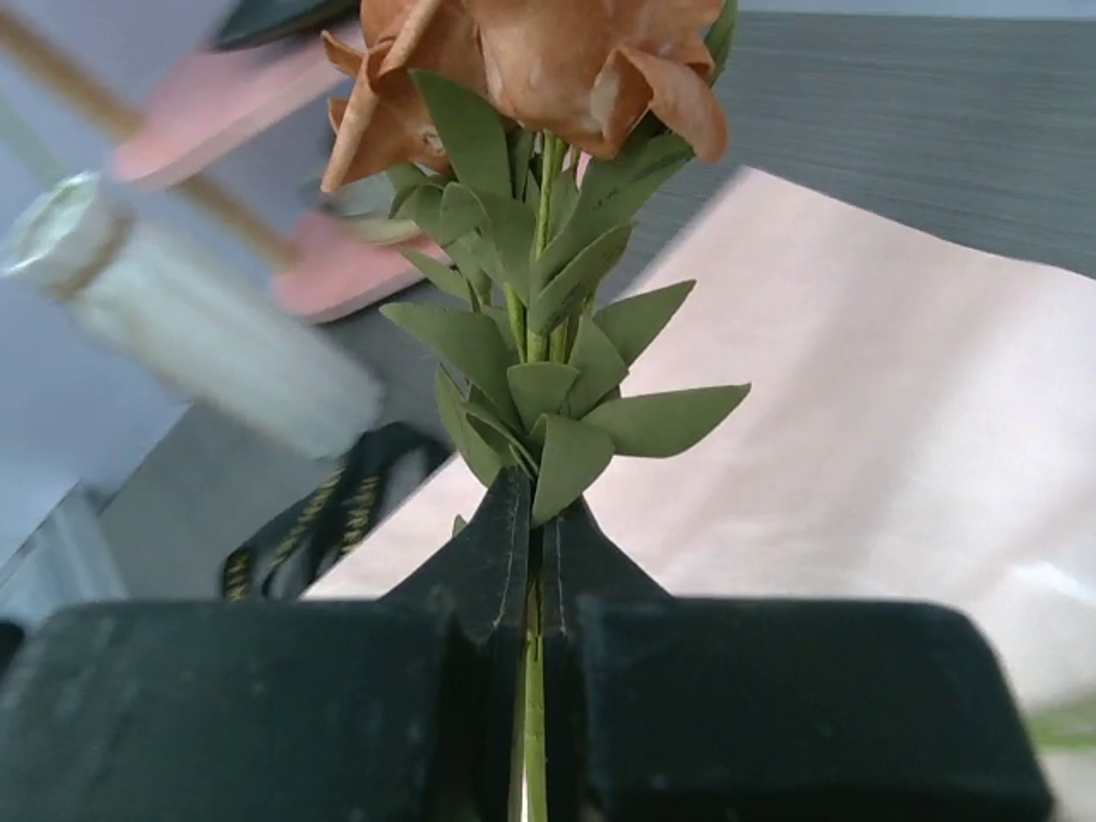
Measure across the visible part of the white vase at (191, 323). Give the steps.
Actual size ~ 7.8 cm
Edges: (160, 374), (228, 267)
Size in pixels = sqrt((228 - 160)**2 + (374 - 267)**2) = 127 px
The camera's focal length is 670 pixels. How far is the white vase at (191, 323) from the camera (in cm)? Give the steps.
Depth = focal length * actual size / size in pixels = 670 * 7.8 / 127 = 41.1 cm
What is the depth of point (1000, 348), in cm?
32.9
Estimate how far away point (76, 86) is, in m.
0.48
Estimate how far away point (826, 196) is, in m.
0.42
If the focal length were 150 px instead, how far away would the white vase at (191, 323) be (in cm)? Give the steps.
Depth = focal length * actual size / size in pixels = 150 * 7.8 / 127 = 9.2 cm
